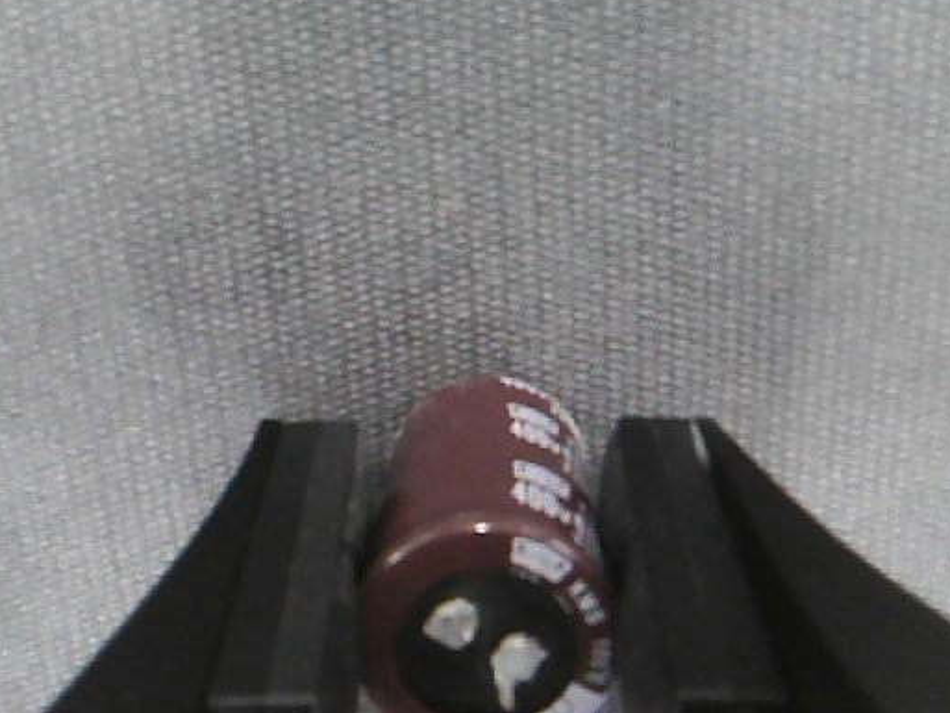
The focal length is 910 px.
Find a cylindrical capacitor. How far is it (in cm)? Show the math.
Pixel: (487, 608)
Opposite edges: (373, 545), (595, 545)
Apparent size = 595 - 373 = 222 px
True size ~ 2.3 cm
Distance from the camera = focal length * true size / apparent size = 910 * 2.3 / 222 = 9.4 cm
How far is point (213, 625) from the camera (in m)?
0.074
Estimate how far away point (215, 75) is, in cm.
13.0
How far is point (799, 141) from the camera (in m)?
0.132
